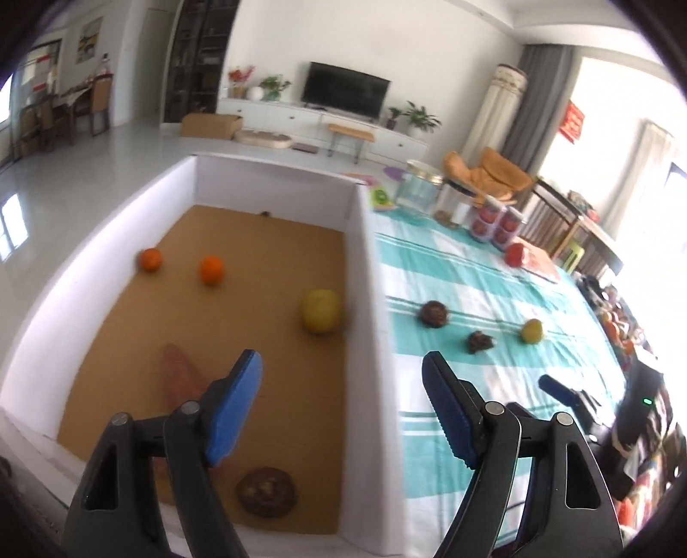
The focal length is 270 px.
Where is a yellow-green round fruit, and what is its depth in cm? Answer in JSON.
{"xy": [320, 307], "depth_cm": 26.6}
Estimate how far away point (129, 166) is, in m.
1.526
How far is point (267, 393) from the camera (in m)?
0.226
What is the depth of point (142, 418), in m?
0.164
